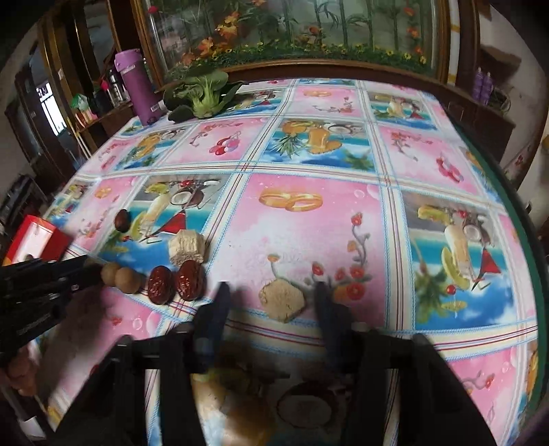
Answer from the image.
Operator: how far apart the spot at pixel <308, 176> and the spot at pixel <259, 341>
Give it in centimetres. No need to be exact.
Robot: about 15cm
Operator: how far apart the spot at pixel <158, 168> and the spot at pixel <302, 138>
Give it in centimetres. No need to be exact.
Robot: about 19cm
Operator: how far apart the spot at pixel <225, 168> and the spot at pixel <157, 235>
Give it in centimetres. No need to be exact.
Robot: about 10cm
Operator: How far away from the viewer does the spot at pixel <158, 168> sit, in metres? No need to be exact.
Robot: about 0.25m
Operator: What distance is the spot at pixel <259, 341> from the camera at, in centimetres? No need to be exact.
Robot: about 11cm
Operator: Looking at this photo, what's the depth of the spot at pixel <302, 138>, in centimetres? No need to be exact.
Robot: about 24cm
